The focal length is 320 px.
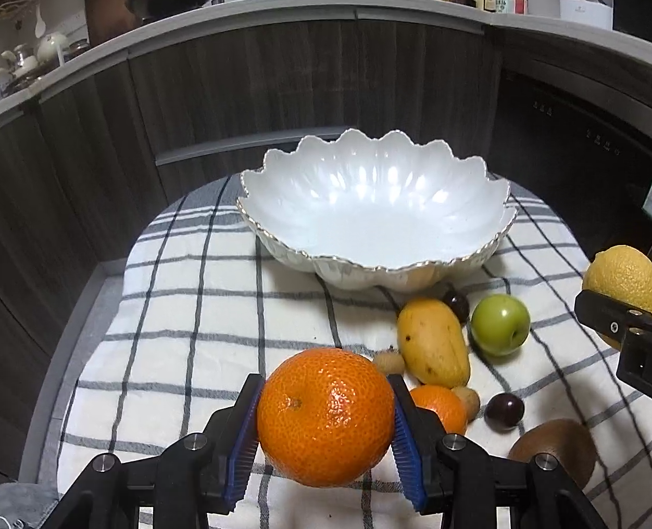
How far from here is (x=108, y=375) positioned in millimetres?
217

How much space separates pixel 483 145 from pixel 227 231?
84.9 centimetres

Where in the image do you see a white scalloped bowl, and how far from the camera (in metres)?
[484, 191], 0.328 metres

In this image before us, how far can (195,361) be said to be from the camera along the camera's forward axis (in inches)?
9.11

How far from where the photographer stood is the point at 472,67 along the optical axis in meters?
0.705

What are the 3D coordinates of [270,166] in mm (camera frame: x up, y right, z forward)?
(118, -66, 368)

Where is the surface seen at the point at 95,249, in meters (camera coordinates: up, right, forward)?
(0.079, -0.847, 0.959)

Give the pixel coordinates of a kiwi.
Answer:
(554, 448)

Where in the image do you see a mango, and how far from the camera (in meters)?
(432,342), 0.202 meters

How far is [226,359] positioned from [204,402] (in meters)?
0.040

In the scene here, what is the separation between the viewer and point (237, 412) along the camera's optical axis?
8.4cm

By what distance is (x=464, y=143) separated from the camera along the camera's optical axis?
86.4cm

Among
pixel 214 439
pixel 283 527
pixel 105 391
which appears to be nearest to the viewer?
pixel 214 439

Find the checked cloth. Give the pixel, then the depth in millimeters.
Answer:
(182, 342), 246 millimeters

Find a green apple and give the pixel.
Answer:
(500, 324)

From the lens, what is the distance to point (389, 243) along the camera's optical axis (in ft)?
1.090

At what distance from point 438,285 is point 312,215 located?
0.567 feet

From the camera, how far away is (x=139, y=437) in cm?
17.7

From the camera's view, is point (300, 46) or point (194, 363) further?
point (300, 46)

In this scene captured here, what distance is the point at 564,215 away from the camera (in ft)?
1.860

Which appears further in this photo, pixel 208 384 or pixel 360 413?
pixel 208 384

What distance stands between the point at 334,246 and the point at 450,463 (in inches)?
10.90
